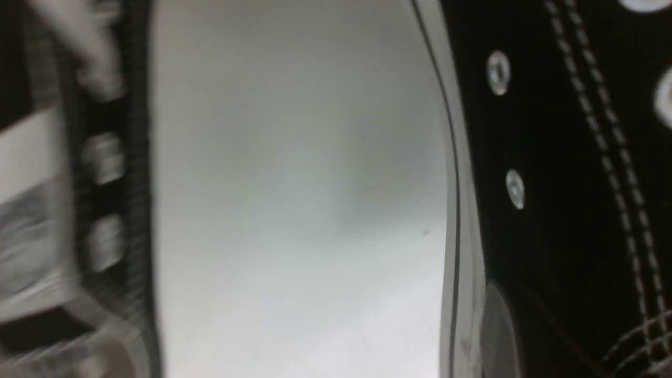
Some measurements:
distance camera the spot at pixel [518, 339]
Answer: 9.1 centimeters
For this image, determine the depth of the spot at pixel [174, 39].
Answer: 18.5 centimeters
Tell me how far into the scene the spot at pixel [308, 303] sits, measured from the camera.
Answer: 22.9 centimeters
